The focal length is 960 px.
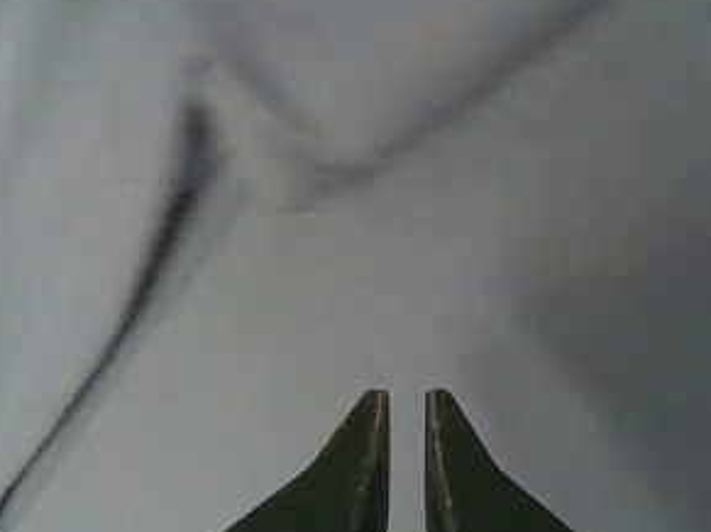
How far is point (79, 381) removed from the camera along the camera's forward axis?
26.3cm

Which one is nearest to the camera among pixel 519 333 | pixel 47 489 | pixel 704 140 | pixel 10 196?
pixel 704 140

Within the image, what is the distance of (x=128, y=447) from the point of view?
256mm

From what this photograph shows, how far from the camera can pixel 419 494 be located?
0.640 feet

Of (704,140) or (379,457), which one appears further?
(704,140)

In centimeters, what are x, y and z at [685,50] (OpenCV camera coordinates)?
(5.0, -3.3, 14.4)

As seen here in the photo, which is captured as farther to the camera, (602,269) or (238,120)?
(238,120)

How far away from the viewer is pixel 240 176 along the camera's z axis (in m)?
0.209

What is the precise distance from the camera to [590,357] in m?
0.165

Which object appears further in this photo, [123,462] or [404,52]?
[123,462]

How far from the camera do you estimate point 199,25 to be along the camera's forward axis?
0.207m

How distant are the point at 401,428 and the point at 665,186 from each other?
76 mm

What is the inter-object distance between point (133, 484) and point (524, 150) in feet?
0.493

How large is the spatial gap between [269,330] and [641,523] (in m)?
0.089

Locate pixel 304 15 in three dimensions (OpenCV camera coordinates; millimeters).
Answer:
(-10, -49, 188)

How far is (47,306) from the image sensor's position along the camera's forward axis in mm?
264

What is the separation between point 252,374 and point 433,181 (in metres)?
0.069

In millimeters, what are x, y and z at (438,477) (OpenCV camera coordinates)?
(9, 24, 106)

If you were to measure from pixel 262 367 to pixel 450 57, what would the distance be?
0.085 meters

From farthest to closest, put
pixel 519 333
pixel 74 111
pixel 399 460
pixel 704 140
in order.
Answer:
pixel 74 111
pixel 399 460
pixel 519 333
pixel 704 140

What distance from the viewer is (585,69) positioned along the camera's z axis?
6.10 inches

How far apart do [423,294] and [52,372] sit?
13.2 centimetres

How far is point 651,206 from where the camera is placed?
0.153m
